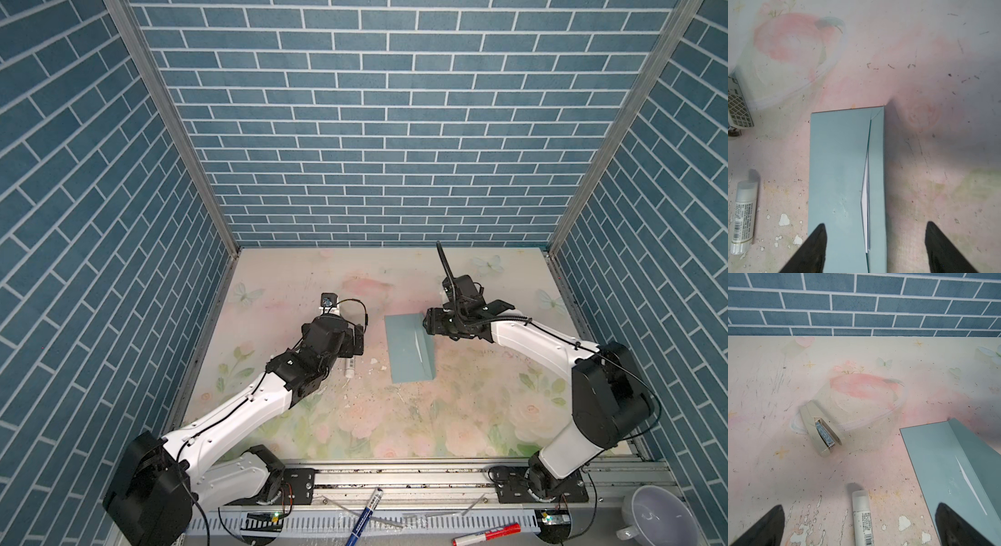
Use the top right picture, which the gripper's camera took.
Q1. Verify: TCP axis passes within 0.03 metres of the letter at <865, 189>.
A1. No.

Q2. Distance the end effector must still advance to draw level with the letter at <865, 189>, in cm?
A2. 8.8 centimetres.

